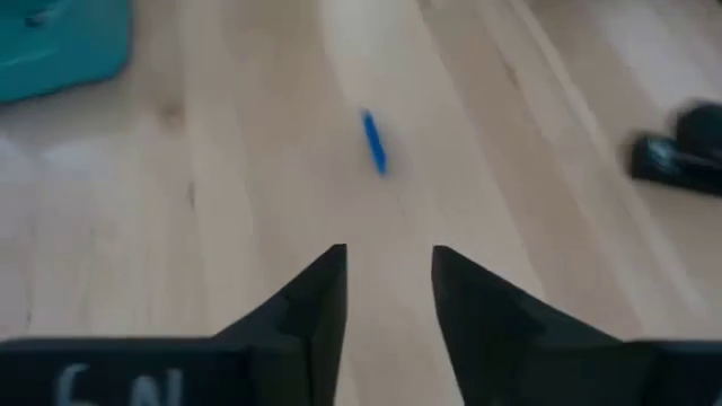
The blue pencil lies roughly 19.6 cm from the fingertips.
